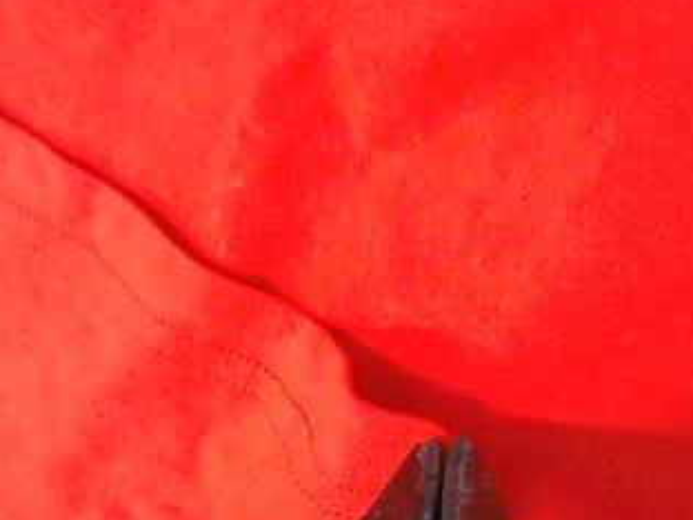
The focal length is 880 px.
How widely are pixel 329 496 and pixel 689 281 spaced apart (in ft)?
0.26

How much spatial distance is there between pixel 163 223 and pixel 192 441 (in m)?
0.04

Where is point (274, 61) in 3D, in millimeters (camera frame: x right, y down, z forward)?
(-12, -36, 167)

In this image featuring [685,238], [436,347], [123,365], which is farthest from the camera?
[123,365]

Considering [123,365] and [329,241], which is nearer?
[329,241]

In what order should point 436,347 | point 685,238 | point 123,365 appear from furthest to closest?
point 123,365, point 436,347, point 685,238

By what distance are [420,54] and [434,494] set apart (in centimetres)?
7.8

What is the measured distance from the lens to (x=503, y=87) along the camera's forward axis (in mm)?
151

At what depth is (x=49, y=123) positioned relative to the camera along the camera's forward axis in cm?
18.9

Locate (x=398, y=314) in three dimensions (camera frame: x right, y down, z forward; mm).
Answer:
(10, 10, 163)

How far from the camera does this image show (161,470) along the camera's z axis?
0.616ft

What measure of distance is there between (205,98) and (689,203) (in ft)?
0.30

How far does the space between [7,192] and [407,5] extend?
94 mm

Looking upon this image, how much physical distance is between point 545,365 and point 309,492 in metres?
0.05

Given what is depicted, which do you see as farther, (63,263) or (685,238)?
(63,263)

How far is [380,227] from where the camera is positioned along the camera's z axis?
0.532 feet

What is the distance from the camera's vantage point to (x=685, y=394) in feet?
0.47

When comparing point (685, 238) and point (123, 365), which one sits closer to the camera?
point (685, 238)

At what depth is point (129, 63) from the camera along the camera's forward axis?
17.9 cm

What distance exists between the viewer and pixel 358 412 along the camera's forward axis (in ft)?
0.55

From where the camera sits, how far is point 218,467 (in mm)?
182

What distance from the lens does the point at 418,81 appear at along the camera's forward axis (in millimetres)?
156

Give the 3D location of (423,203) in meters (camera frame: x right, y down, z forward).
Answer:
(0.014, -0.010, 0.159)
